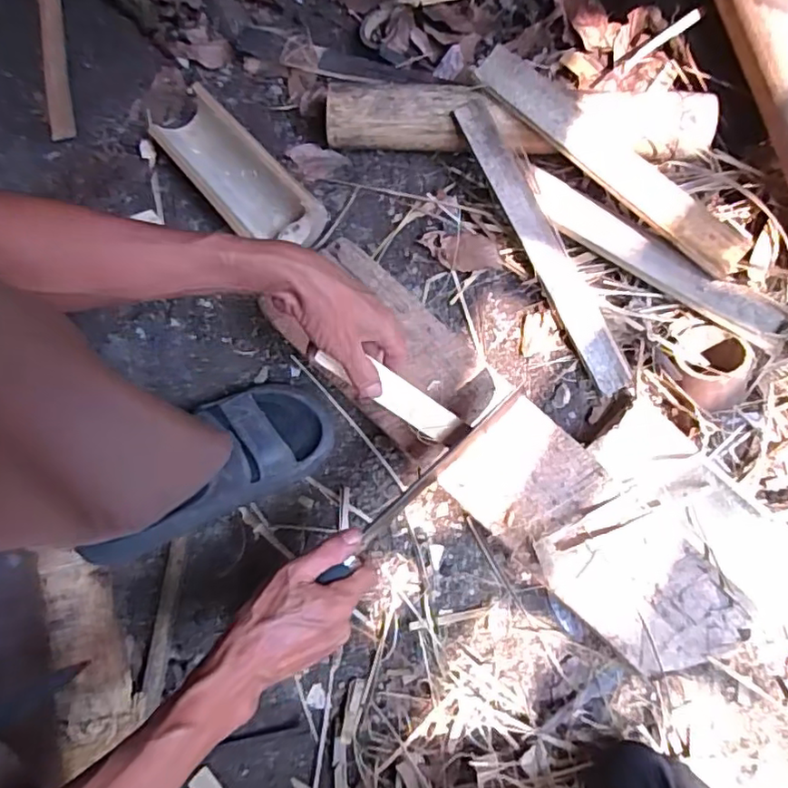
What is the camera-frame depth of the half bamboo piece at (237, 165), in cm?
68.6
